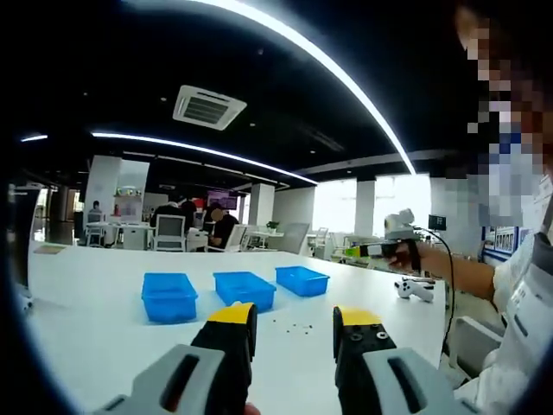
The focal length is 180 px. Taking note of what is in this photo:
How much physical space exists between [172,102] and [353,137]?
3081mm

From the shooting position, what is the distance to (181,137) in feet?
9.269

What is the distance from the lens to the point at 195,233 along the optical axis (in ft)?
9.079

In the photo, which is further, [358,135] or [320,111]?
[358,135]

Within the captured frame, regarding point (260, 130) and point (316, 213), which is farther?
point (316, 213)

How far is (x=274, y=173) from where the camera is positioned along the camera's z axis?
496.3 cm

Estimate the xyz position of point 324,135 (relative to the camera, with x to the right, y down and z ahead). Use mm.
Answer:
(636, -1565, 2968)

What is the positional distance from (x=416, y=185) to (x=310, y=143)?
2.845 metres

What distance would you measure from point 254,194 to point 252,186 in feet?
0.908

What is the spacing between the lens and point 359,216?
14.835 feet

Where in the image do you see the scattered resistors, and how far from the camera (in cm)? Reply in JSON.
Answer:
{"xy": [310, 327], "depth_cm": 34.1}

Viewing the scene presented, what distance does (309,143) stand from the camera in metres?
3.279

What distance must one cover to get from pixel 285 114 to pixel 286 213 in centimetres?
337.4

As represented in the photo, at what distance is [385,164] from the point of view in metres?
3.802

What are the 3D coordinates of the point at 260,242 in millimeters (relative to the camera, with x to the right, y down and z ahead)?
(-695, 489, 4383)

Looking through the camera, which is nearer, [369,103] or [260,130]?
[369,103]

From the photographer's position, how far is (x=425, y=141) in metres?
2.477

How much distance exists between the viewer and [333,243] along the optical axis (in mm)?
4489
